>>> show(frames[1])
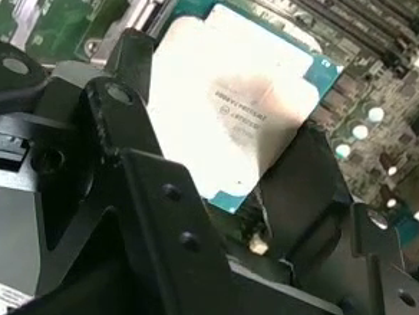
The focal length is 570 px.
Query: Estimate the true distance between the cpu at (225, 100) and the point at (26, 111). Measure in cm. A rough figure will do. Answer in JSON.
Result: {"value_cm": 6}
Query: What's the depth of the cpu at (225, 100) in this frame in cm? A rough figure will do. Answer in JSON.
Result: {"value_cm": 14}
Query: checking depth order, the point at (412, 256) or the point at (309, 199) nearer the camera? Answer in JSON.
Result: {"value": "point at (309, 199)"}
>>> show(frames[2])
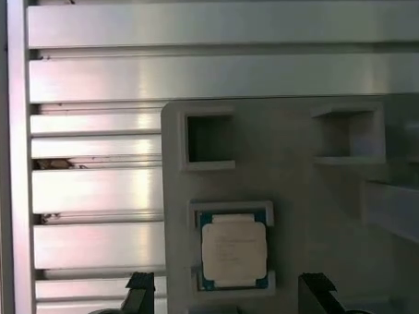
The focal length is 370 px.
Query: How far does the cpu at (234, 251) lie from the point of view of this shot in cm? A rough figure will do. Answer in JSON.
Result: {"value_cm": 25}
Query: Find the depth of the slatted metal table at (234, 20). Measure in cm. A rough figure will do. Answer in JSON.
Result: {"value_cm": 26}
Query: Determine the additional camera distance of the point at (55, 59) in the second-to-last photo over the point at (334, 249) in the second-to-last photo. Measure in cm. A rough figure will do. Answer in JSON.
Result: {"value_cm": 17}
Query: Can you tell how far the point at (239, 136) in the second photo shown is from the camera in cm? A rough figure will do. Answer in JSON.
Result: {"value_cm": 26}
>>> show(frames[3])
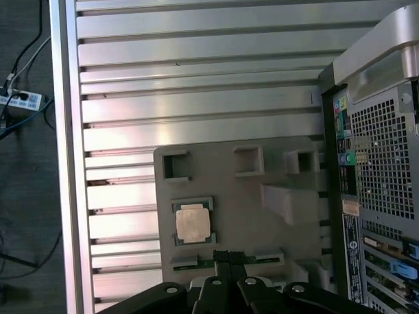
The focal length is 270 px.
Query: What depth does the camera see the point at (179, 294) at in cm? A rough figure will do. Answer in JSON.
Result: {"value_cm": 10}
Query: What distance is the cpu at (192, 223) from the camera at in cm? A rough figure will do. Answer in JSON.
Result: {"value_cm": 35}
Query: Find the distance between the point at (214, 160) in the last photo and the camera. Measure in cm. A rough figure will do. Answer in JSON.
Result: {"value_cm": 37}
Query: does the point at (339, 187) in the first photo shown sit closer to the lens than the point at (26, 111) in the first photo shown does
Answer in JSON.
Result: {"value": false}
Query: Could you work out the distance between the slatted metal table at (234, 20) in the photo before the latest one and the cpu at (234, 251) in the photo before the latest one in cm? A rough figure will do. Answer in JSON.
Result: {"value_cm": 16}
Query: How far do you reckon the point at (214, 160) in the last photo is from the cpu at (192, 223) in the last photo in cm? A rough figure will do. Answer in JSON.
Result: {"value_cm": 9}
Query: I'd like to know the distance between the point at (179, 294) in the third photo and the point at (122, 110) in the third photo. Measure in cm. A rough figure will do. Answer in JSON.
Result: {"value_cm": 32}
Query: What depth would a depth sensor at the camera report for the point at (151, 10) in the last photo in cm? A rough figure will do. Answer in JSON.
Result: {"value_cm": 38}
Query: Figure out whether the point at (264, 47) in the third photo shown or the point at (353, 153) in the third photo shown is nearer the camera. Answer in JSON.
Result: {"value": "point at (353, 153) in the third photo shown"}
